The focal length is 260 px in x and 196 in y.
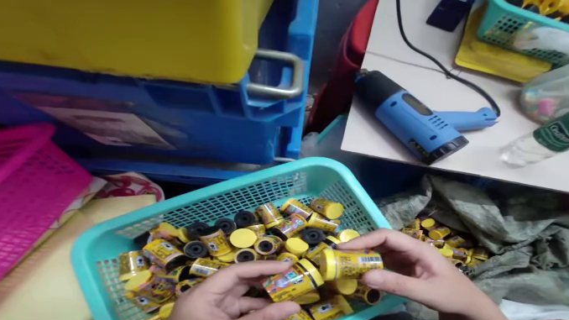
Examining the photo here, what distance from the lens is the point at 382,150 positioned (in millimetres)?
459

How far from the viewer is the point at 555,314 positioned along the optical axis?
429mm

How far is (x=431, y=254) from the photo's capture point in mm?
184

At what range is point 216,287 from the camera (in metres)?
0.169

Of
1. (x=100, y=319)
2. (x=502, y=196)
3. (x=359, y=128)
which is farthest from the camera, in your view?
(x=502, y=196)

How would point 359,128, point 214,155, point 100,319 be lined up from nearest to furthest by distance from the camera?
point 100,319, point 214,155, point 359,128

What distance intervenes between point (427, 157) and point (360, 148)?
0.109m

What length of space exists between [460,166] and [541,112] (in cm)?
21.7

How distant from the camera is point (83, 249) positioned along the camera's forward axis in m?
0.298

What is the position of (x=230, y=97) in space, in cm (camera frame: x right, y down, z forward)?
(-4.3, -6.4, 24.4)

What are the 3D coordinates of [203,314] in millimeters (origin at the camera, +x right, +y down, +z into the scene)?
(-57, 139, 157)

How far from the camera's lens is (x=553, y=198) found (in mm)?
748

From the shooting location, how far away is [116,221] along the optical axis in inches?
12.60

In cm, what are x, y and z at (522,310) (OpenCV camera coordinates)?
(51.2, 41.5, 44.4)

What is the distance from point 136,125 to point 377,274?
1.092 feet

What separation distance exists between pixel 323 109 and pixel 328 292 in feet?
2.224

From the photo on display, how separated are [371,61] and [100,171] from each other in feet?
1.821

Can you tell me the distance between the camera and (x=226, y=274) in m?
0.176

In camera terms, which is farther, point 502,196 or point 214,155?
point 502,196

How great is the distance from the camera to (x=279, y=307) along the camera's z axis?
0.539ft

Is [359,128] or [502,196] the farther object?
[502,196]

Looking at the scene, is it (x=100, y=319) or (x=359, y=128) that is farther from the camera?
(x=359, y=128)

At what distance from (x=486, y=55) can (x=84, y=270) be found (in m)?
0.814
